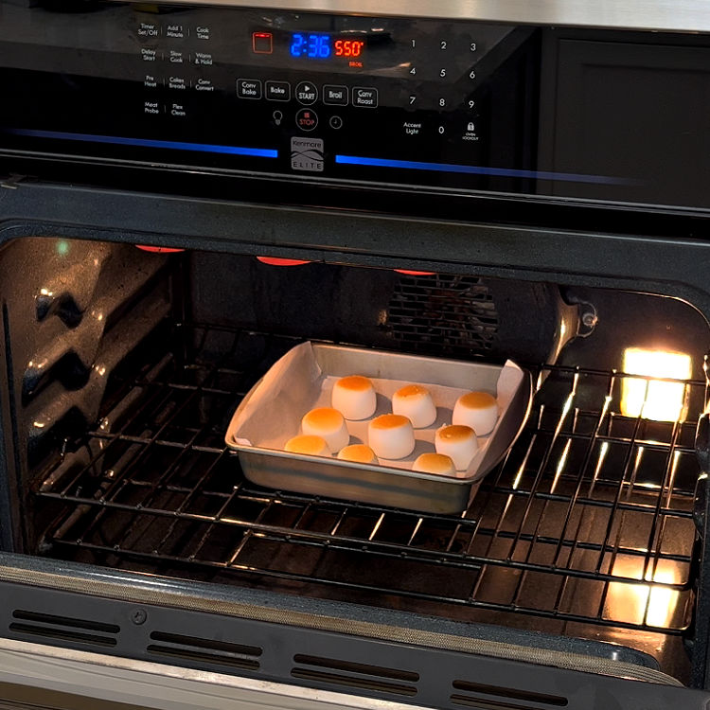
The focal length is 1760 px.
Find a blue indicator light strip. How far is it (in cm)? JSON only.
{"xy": [477, 169], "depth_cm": 117.9}
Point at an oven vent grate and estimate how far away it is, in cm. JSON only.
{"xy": [355, 675], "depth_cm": 109.6}
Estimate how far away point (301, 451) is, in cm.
142.4
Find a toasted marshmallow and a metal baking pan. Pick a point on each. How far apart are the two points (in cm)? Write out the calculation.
Toasted marshmallow: pixel (391, 436), depth ≈ 145.2 cm
Metal baking pan: pixel (388, 376), depth ≈ 152.7 cm
Offset in the image plane ≈ 4.9 cm
Depth offset = 152.7 - 145.2 = 7.5 cm
Straight-line distance = sqrt(offset in the image plane^2 + depth offset^2) = sqrt(4.9^2 + 7.5^2) = 9.0 cm
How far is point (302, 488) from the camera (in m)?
1.407
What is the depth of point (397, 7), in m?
1.143
